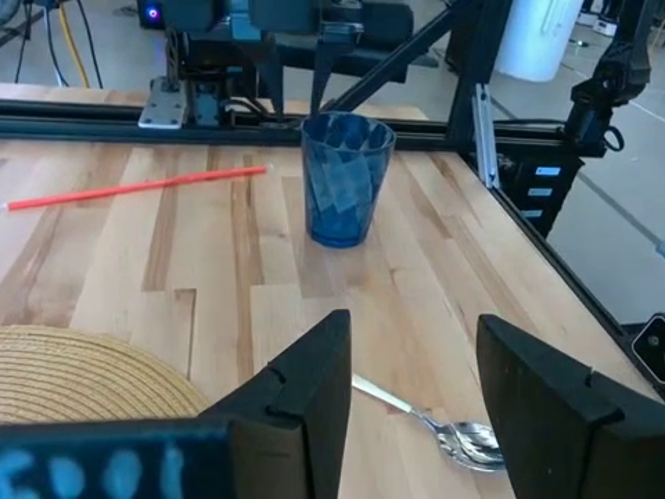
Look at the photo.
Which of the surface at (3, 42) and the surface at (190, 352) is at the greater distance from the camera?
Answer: The surface at (3, 42)
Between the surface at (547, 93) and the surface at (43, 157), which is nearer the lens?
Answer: The surface at (43, 157)
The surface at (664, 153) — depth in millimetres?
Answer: Approximately 2787 mm
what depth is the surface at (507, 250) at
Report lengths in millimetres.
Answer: Approximately 486 mm
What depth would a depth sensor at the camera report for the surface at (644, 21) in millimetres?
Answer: Approximately 596 mm
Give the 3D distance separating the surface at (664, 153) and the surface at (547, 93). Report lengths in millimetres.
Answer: Approximately 923 mm
